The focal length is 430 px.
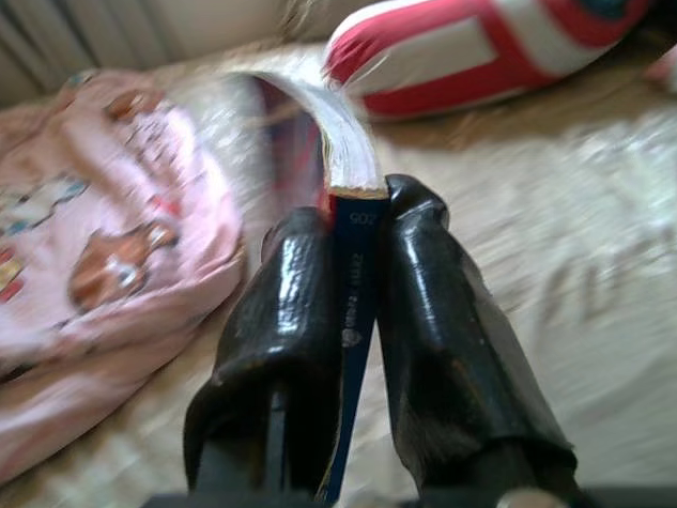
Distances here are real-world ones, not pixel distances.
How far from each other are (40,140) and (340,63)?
69.4 centimetres

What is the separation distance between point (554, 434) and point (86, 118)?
109.2cm

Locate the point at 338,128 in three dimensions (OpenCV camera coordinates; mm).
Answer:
(0, -29, 98)

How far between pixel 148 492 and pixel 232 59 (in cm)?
113.5

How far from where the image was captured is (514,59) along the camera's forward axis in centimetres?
72.2

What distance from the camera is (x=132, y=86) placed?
102.3 cm

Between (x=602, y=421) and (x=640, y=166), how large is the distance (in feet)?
1.37

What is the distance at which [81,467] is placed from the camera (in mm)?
424

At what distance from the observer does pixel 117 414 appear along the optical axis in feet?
1.51

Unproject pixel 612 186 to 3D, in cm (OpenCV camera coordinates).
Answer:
(38.7, -9.5, 59.9)

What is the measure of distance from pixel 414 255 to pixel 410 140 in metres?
0.74

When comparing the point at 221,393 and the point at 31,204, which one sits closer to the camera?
the point at 221,393

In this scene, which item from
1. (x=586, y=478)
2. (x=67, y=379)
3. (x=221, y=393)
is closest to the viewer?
(x=221, y=393)

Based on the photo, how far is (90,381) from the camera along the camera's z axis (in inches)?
17.86

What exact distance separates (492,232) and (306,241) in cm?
55.0

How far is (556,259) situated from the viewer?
0.52 meters

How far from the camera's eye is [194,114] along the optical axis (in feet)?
3.23

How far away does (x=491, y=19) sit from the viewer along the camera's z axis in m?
0.70

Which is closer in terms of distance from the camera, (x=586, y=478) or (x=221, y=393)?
(x=221, y=393)

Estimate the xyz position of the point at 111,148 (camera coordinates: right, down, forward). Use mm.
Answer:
(-459, -214, 852)

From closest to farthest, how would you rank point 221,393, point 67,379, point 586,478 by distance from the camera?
point 221,393
point 586,478
point 67,379

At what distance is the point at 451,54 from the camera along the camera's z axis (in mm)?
711
